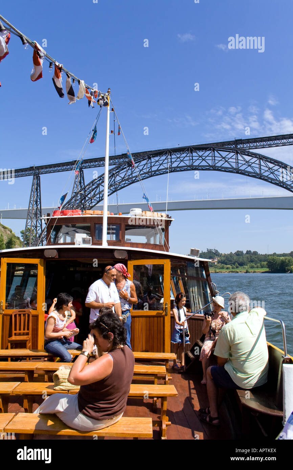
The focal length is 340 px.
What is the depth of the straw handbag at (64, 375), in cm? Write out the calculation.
Opposite edges: (53, 386), (79, 386)
Physical size ≈ 22.8 cm
Size in the image = 79 - 53 = 26 px
Depth = focal length * physical size / size in the image = 340 * 22.8 / 26 = 298.2 cm
